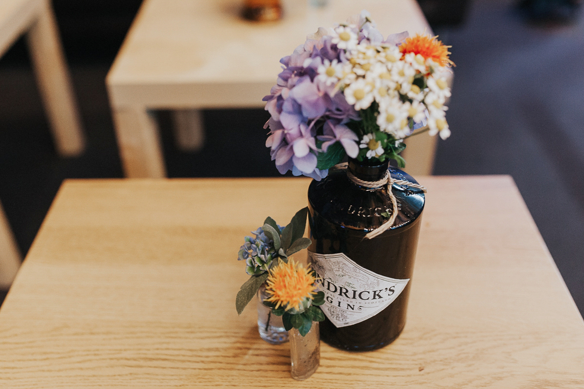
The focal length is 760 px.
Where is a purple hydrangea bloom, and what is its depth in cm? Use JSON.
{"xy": [313, 102], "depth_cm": 56.0}
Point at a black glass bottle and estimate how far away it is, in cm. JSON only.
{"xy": [373, 254], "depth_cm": 64.0}
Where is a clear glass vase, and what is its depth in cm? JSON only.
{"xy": [269, 321], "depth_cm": 71.9}
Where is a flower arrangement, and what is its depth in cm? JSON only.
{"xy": [354, 97], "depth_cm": 54.3}
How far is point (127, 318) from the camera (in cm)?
76.3
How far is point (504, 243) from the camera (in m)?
0.835
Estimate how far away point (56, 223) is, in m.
0.879
